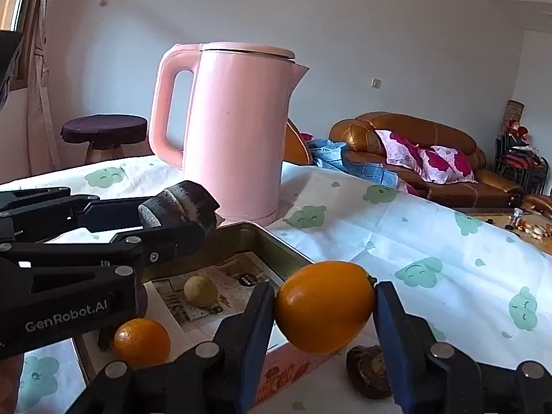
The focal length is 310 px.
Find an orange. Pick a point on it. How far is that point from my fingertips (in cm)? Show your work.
Where the fingertips would meet: at (324, 295), depth ~ 12.9 cm
Orange: at (324, 303), depth ~ 10.7 cm
Ahead = object depth - fingertip depth = 10.7 - 12.9 = -2.2 cm
Right of the fingertips ~ 0.0 cm
Down from the fingertips ~ -0.3 cm
Straight-line distance = sqrt(ahead**2 + right**2 + down**2) = sqrt((-2.2)**2 + 0.0**2 + (-0.3)**2) = 2.2 cm
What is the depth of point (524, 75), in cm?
363.8
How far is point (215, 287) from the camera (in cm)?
24.8
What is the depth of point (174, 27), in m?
1.870
